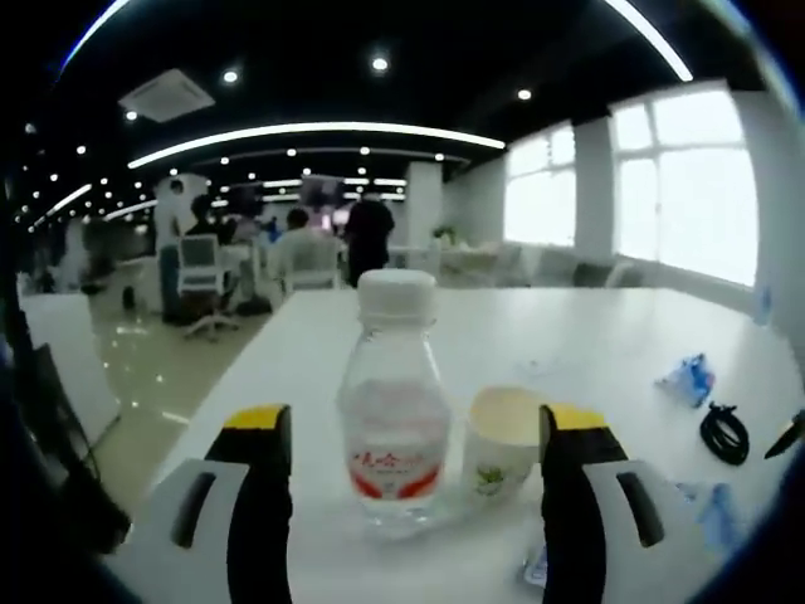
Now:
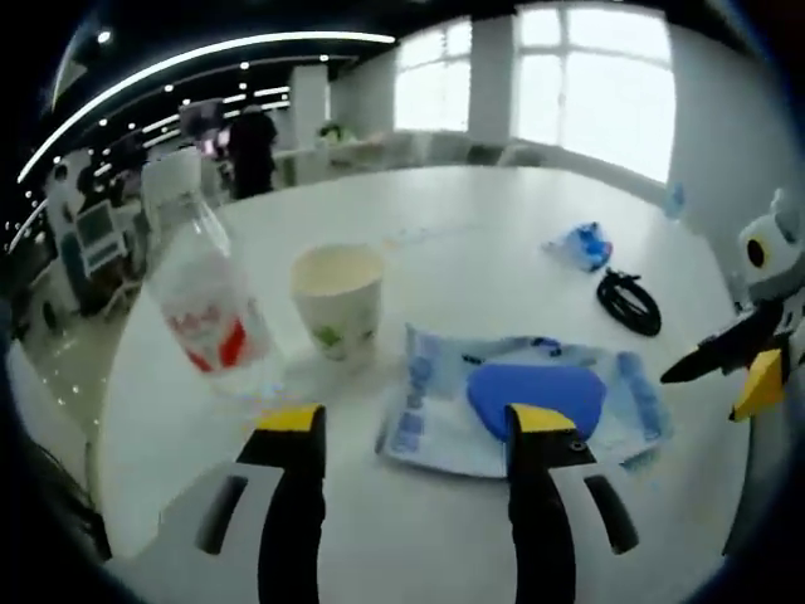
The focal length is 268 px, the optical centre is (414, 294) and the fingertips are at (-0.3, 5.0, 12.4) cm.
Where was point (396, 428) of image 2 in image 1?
[537, 560]
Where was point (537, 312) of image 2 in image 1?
[653, 453]
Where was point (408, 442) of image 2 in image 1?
[543, 570]
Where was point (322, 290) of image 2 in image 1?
[498, 436]
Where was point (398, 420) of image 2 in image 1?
[540, 553]
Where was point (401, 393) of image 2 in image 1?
[539, 527]
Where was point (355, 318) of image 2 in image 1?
[522, 466]
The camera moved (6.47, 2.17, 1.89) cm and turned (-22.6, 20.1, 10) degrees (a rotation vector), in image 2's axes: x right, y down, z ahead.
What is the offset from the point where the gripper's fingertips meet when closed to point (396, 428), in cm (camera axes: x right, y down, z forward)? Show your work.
In image 1: (537, 560)
Lens distortion: too large to triangulate
Depth by eye ≈ 14.4 cm
Right of the camera ≈ -1.0 cm
Down from the camera ≈ 7.9 cm
Offset = (right, down, depth) − fingertips = (-1.0, 7.9, 14.4) − (-0.3, 5.0, 12.4) = (-0.7, 2.9, 2.0) cm
Is that point where the fingertips would close? no
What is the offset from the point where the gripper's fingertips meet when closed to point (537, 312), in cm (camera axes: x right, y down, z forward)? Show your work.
In image 1: (653, 453)
Lens distortion: too large to triangulate
Depth by eye ≈ 25.9 cm
Right of the camera ≈ 12.9 cm
Down from the camera ≈ 1.9 cm
Offset = (right, down, depth) − fingertips = (12.9, 1.9, 25.9) − (-0.3, 5.0, 12.4) = (13.2, -3.1, 13.5) cm
Is that point where the fingertips would close? no
